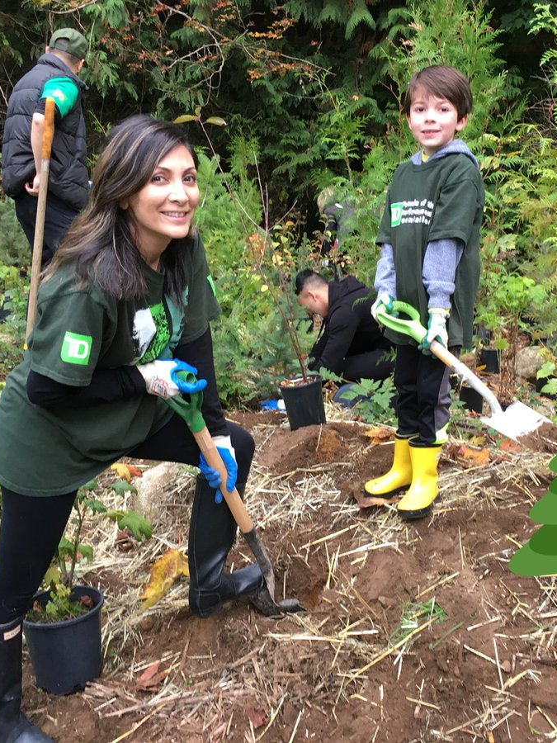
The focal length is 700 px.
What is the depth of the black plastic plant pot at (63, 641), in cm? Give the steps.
Edge pixels: (73, 587), (73, 693)
Real size ~ 36.6 cm
Apparent size = 693 - 587 = 106 px
Depth = focal length * real size / apparent size = 700 * 36.6 / 106 = 241.7 cm
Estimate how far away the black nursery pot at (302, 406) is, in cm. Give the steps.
Edge pixels: (299, 378), (309, 426)
Real size ~ 28.3 cm
Apparent size = sqrt((309 - 299)**2 + (426 - 378)**2) = 49 px
Depth = focal length * real size / apparent size = 700 * 28.3 / 49 = 404.3 cm
